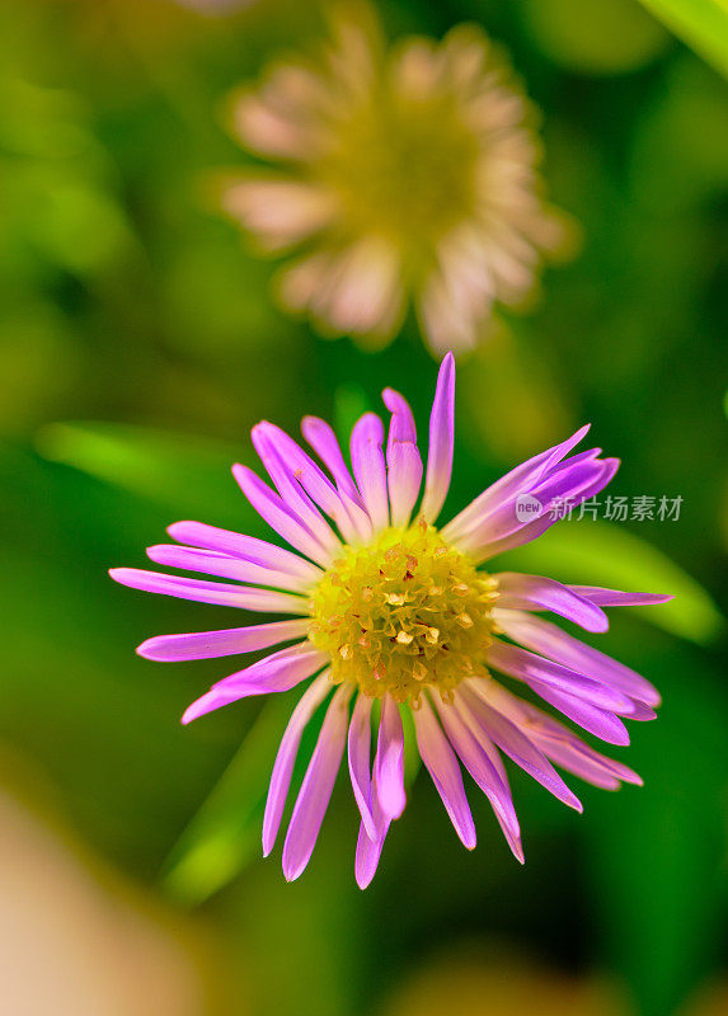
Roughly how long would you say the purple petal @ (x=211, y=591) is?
It's 1.0 cm long.

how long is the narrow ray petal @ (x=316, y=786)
Roughly 1.1 cm at its longest.

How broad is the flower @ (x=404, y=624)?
About 2.7 cm.

